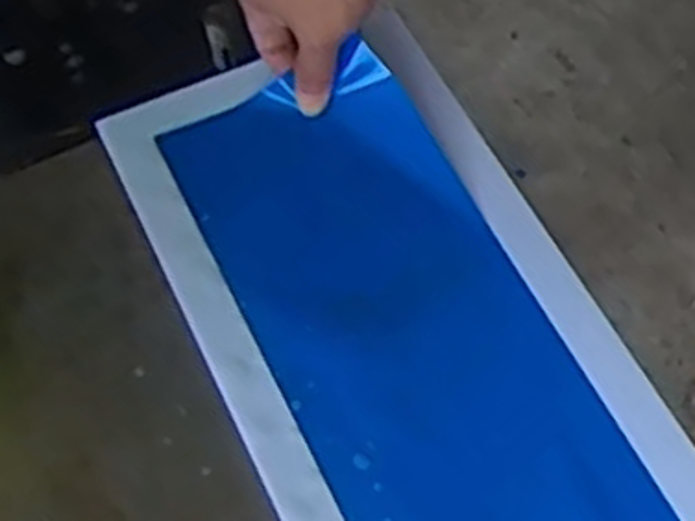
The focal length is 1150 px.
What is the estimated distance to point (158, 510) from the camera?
58.7 centimetres

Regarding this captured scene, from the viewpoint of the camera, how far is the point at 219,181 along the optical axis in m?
0.687

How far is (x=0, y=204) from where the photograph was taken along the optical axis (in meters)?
0.691

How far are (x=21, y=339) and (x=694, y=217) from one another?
1108 mm

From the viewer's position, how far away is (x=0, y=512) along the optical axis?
593 mm

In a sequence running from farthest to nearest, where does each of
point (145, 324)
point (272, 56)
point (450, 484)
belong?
point (272, 56), point (145, 324), point (450, 484)

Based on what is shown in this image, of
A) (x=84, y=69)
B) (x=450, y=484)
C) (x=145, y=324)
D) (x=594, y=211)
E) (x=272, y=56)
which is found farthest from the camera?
(x=594, y=211)

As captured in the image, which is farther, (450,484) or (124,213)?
(124,213)

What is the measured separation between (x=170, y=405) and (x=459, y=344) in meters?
0.153

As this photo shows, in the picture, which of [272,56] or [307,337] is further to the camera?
[272,56]

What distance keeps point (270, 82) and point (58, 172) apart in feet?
0.436

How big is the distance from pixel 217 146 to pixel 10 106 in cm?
34.3

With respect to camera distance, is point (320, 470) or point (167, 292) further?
point (167, 292)

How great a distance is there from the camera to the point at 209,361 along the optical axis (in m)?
0.621

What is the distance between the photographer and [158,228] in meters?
0.674

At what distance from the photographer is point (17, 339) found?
25.49 inches

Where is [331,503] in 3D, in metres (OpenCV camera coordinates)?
(-0.008, 0.121, 0.571)

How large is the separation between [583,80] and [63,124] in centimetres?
89.1

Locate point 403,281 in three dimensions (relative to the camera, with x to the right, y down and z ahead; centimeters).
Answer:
(3.1, 1.2, 63.7)

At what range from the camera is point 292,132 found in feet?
2.321

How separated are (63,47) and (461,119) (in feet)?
1.472

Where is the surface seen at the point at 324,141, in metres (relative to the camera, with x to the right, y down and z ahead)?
(-0.012, -0.070, 0.696)

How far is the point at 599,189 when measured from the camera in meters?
1.583
